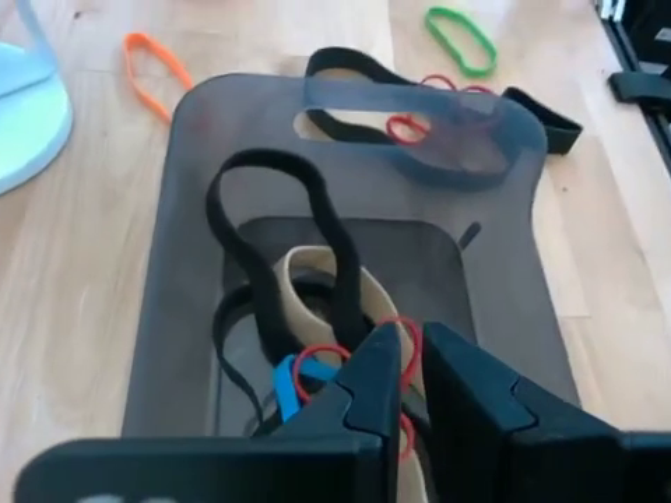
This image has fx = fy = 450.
Query: So how far is the spot at pixel (x=273, y=252) from the spot at pixel (x=16, y=298)?
[A] 30 mm
[B] 110 mm
[C] 16 mm
[D] 58 mm
Result: B
Query: Please tell me the depth of the spot at pixel (x=16, y=298) as seen from the camera.
[A] 100 mm
[B] 397 mm
[C] 50 mm
[D] 200 mm
Result: D
Query: Is it more than 60 mm from the camera to the spot at pixel (x=276, y=442)?
[A] Yes
[B] No
Result: B
Query: what depth is the spot at pixel (x=56, y=281) at
[A] 96 mm
[B] 440 mm
[C] 45 mm
[D] 205 mm
Result: D
Query: Need the farther of the spot at pixel (x=273, y=252) and the spot at pixel (x=485, y=127) from the camera.
[A] the spot at pixel (x=485, y=127)
[B] the spot at pixel (x=273, y=252)
Result: B
Query: Figure out the depth difference between the spot at pixel (x=365, y=116) and the closer spot at pixel (x=42, y=419)
[A] 173 mm
[B] 53 mm
[C] 96 mm
Result: C
Query: Give an estimate of the distance between the spot at pixel (x=56, y=281) and the spot at pixel (x=485, y=127).
[A] 136 mm
[B] 196 mm
[C] 95 mm
[D] 281 mm
Result: B
